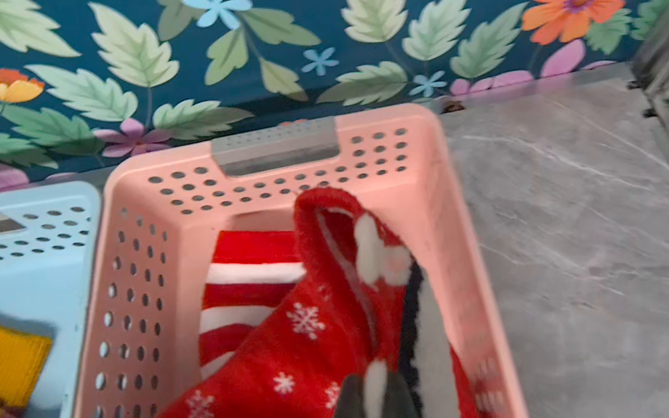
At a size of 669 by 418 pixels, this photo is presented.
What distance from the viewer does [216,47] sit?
29.7cm

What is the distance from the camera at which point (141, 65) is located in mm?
301

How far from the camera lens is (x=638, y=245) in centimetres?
31.2

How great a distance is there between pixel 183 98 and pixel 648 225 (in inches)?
14.54

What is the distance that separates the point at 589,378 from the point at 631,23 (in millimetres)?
270

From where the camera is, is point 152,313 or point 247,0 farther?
point 152,313

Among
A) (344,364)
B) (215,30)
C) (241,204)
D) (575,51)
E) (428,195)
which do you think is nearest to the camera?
(344,364)

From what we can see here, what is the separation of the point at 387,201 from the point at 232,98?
0.146m

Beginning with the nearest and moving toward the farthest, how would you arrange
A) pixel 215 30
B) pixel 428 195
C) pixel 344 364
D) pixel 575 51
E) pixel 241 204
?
pixel 344 364
pixel 215 30
pixel 428 195
pixel 241 204
pixel 575 51

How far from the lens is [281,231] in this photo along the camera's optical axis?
0.325 metres

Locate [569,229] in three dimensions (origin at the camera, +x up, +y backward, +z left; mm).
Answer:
(-14, -320, -180)

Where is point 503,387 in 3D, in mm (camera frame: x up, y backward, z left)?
(-80, -217, -84)

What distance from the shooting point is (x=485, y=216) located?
0.330m

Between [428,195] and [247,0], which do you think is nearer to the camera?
[247,0]

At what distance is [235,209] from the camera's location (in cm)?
33.5

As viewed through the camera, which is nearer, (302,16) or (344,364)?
(344,364)

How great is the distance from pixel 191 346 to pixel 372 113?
0.634 feet

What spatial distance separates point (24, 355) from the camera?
0.314 meters

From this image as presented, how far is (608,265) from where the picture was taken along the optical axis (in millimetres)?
308

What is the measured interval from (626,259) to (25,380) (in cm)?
42.2

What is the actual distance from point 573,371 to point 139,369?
27.4 cm

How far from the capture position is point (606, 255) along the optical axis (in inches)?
12.24

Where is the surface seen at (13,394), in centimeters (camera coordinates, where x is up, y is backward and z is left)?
(-11.0, -30.8, 20.7)
